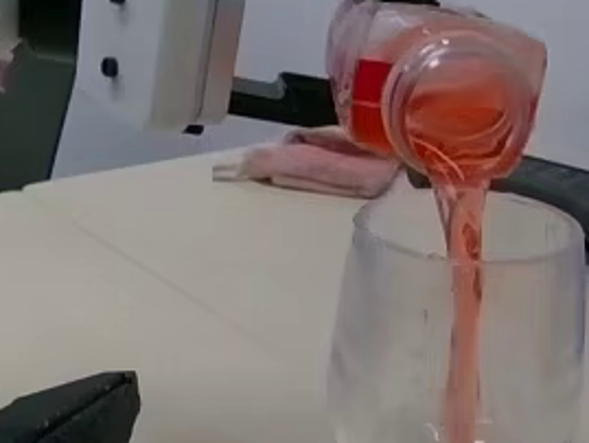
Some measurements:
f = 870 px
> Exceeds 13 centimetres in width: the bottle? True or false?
False.
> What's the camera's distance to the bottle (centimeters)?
23.2 centimetres.
